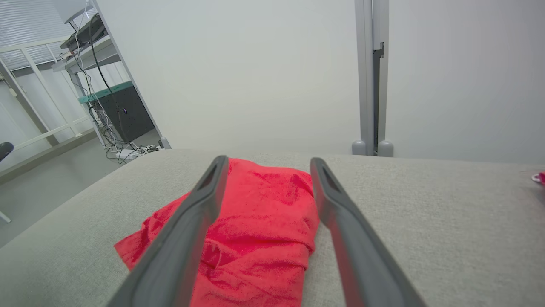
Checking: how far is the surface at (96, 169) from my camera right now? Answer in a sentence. Measured from the camera, the surface at (96, 169) is 205.1 cm away.
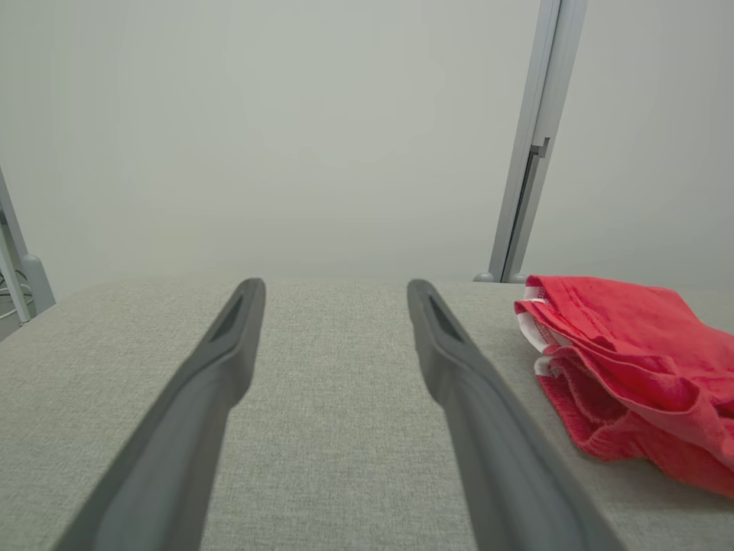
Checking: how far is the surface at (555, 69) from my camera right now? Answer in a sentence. Measured from the camera, the surface at (555, 69) is 62.0 cm away.
